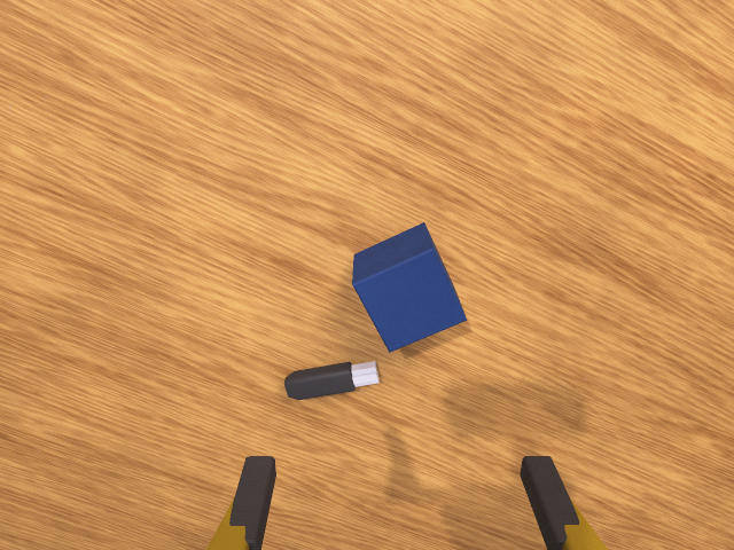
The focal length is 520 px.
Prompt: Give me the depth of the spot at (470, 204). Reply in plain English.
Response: The camera is 11.0 in from the spot at (470, 204).

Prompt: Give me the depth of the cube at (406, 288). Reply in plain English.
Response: The camera is 9.9 in from the cube at (406, 288).

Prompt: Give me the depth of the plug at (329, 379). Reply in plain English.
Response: The camera is 12.2 in from the plug at (329, 379).

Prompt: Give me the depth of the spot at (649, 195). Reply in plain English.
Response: The camera is 10.9 in from the spot at (649, 195).

